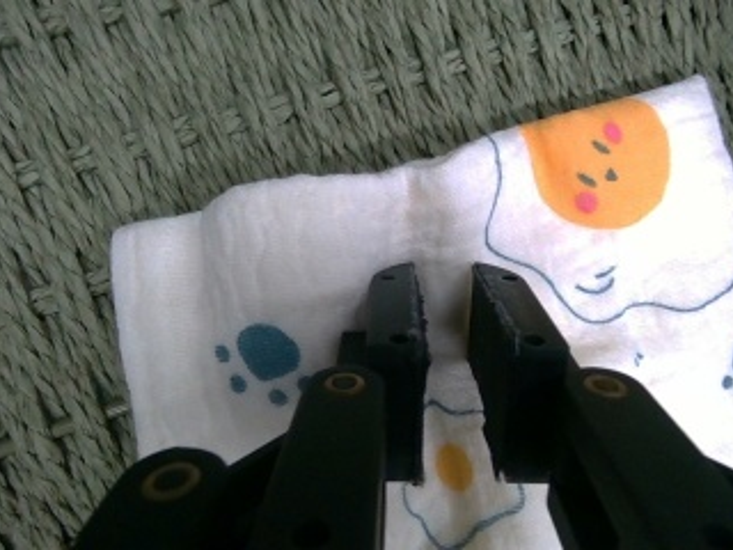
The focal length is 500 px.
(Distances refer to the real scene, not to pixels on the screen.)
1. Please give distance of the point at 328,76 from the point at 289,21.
The actual distance between the point at 328,76 and the point at 289,21 is close to 0.5 in.
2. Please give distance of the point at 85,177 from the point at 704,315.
The actual distance between the point at 85,177 and the point at 704,315 is close to 5.5 in.
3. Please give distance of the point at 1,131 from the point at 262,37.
The actual distance between the point at 1,131 and the point at 262,37 is close to 2.1 in.
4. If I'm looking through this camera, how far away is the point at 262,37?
In camera coordinates, the point at 262,37 has a depth of 4.2 in.
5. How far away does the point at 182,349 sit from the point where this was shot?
The range from the camera to the point at 182,349 is 4.0 in.
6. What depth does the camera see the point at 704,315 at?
In camera coordinates, the point at 704,315 has a depth of 4.4 in.
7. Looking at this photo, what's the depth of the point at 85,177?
The camera's distance to the point at 85,177 comes out to 4.1 in.
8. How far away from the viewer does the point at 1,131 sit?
The camera depth at the point at 1,131 is 4.0 in.
